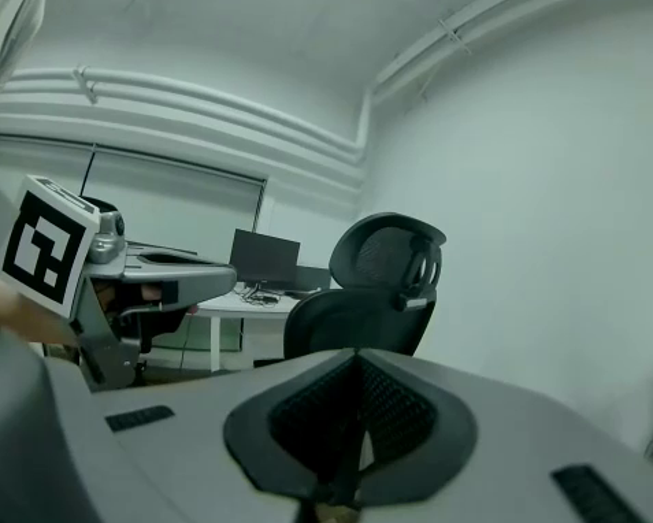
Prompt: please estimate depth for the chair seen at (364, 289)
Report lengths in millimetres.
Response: 378 millimetres

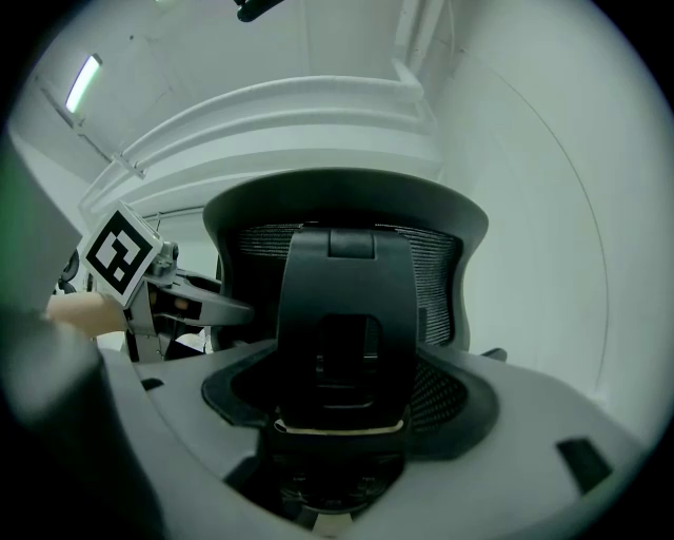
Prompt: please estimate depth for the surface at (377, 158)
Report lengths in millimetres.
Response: 923 millimetres

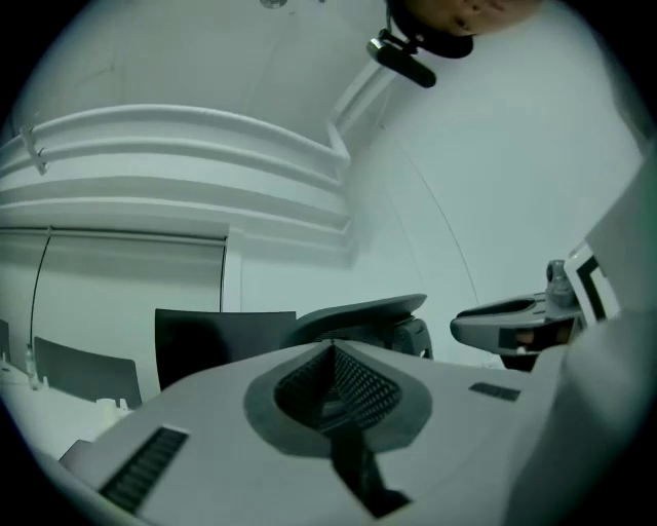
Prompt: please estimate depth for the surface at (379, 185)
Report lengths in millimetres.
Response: 1268 millimetres

